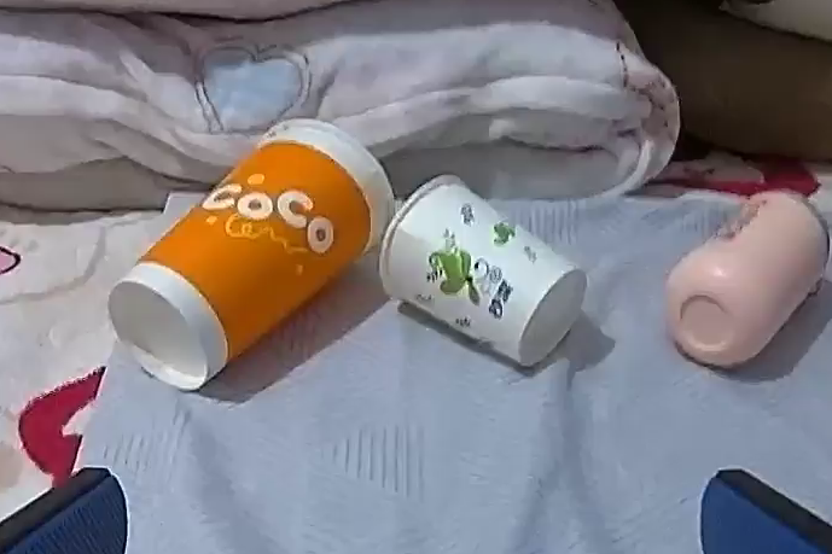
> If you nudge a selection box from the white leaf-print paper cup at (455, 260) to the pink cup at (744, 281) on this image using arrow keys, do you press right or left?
right
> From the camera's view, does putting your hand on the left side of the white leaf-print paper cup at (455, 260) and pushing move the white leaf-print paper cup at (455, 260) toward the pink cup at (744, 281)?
yes
